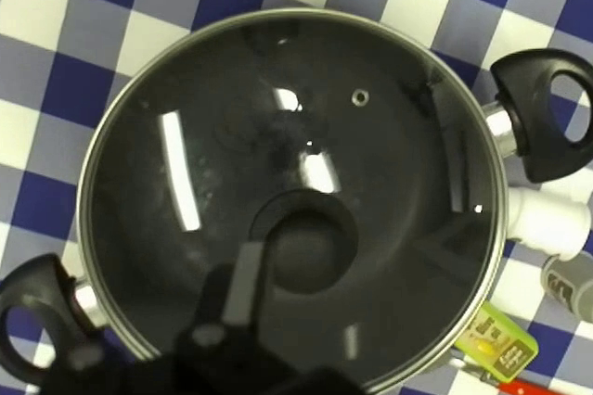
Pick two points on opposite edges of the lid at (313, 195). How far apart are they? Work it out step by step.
True size ~ 23.7 cm
Opposite edges: (86, 161), (499, 223)
Size in the image = sqrt((499 - 86)**2 + (223 - 161)**2) = 418 px
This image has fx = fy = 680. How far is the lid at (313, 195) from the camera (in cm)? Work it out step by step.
Depth = focal length * true size / size in the image = 680 * 23.7 / 418 = 38.6 cm
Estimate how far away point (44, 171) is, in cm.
47.7
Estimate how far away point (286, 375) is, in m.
0.102
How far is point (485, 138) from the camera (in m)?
0.385
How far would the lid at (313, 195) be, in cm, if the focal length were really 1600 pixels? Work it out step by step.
Depth = focal length * true size / size in the image = 1600 * 23.7 / 418 = 90.7 cm
